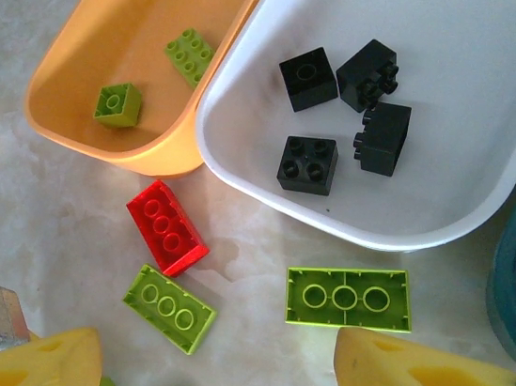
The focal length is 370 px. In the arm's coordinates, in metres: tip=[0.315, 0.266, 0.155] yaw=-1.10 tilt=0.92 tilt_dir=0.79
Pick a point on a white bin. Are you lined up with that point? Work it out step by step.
White bin: pixel (461, 71)
Spot straight below the gripper: (309, 357)
Gap right in the image: about 0.115 m
Gap up in the image: about 0.169 m
Image right, in the arm's axes = (cos(yaw), sin(yaw)) = (cos(-1.10), sin(-1.10)) = (0.454, -0.891)
Image up, in the arm's axes = (-sin(yaw), cos(yaw)) = (0.891, 0.454)
Move = gap right * image right + gap up * image up = 0.115 * (0.454, -0.891) + 0.169 * (0.891, 0.454) = (0.203, -0.026) m
New position = tip + move = (0.315, 0.266) + (0.203, -0.026) = (0.518, 0.240) m
Length of the move = sqrt(0.203^2 + (-0.026)^2) = 0.205 m
Lined up (within 0.02 m)? 0.205 >= 0.02, so no
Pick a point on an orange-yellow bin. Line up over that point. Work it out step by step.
Orange-yellow bin: pixel (95, 34)
Spot straight below the gripper: (309, 357)
Gap right in the image: about -0.151 m
Gap up in the image: about 0.267 m
Image right, in the arm's axes = (cos(yaw), sin(yaw)) = (cos(-1.10), sin(-1.10)) = (0.454, -0.891)
Image up, in the arm's axes = (-sin(yaw), cos(yaw)) = (0.891, 0.454)
Move = gap right * image right + gap up * image up = -0.151 * (0.454, -0.891) + 0.267 * (0.891, 0.454) = (0.169, 0.256) m
New position = tip + move = (0.315, 0.266) + (0.169, 0.256) = (0.484, 0.522) m
Length of the move = sqrt(0.169^2 + 0.256^2) = 0.307 m
Lined up before the move (within 0.02 m)? 0.307 >= 0.02, so no
